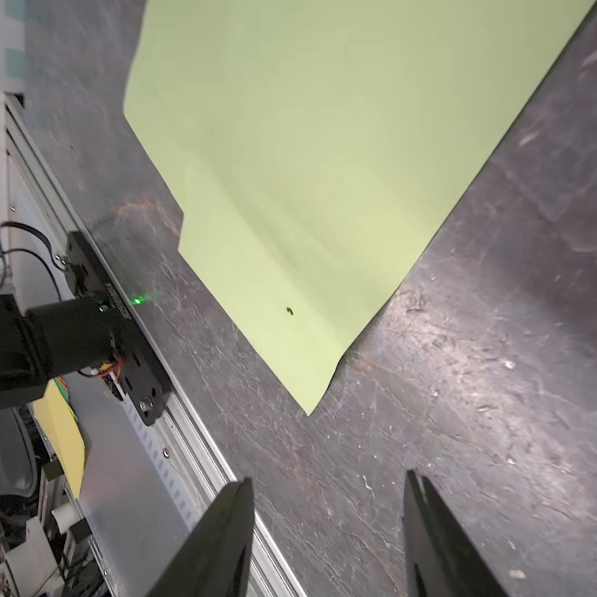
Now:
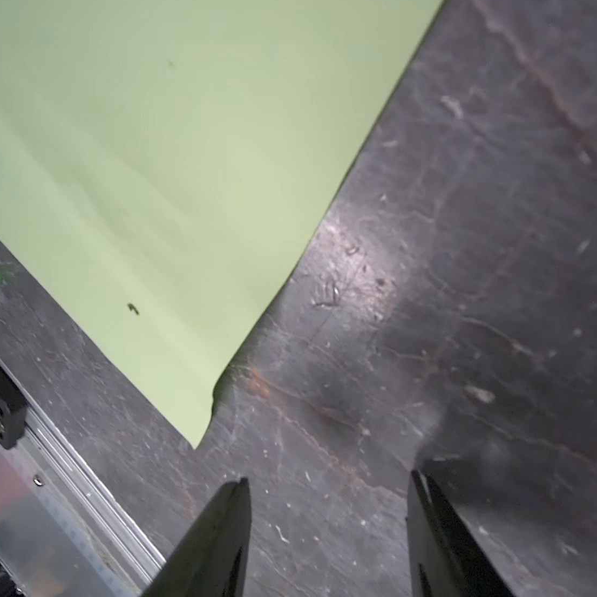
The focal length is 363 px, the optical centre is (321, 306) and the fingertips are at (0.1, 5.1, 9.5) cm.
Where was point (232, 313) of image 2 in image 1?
[356, 314]
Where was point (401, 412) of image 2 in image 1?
[458, 378]
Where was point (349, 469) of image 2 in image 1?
[422, 423]
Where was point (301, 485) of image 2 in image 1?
[386, 438]
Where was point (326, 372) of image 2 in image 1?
[412, 354]
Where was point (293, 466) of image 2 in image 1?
[382, 424]
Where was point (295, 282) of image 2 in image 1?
[398, 295]
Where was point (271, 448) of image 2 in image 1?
[367, 411]
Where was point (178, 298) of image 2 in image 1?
[321, 305]
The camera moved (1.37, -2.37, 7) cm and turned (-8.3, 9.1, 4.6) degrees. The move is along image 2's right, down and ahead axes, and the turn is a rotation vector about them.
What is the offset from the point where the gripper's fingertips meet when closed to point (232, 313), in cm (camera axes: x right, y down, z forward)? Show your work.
Match in image 1: (356, 314)
Lens distortion: small
With the camera's turn undone = (356, 314) rotated by (8.3, -9.1, -4.6) degrees = (297, 261)
Shift in x = 297 - 232 = 65 px
Pixels from centre = 297 - 321 = -24 px
Depth = (focal length * move right - pixels from centre * move ahead) / shift = (363 * 1.37 - (-24) * 7) / 65 = (497.31 - (-168)) / 65 = 665.31 / 65 = 10.2 cm
Right of the camera = (x - centre x) * depth / focal length = (232 - 321) * 10.2 / 363 = -2.5 cm
Down from the camera = (y - centre y) * depth / focal length = (313 - 306) * 10.2 / 363 = 0.2 cm
Offset = (right, down, depth) - fingertips = (-2.5, 0.2, 10.2) - (0.1, 5.1, 9.5) = (-2.6, -4.9, 0.7) cm
Between the fingers? no
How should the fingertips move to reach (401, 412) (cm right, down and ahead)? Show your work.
Match in image 1: (458, 378)
Lens distortion: small
With the camera's turn undone = (458, 378) rotated by (8.3, -9.1, -4.6) degrees = (397, 314)
Shift in y = 314 - 412 = -98 px
Pixels from centre = 314 - 306 = 8 px
Depth = (focal length * move down - pixels from centre * move ahead) / shift = (363 * (-2.37) - 8 * 7) / (-98) = (-860.31 - 56) / (-98) = -916.31 / (-98) = 9.4 cm
Right of the camera ~ 2.1 cm
Down from the camera ~ 2.5 cm
Offset = (right, down, depth) - fingertips = (2.1, 2.5, 9.4) - (0.1, 5.1, 9.5) = (2.0, -2.6, -0.1) cm
Between the fingers? no
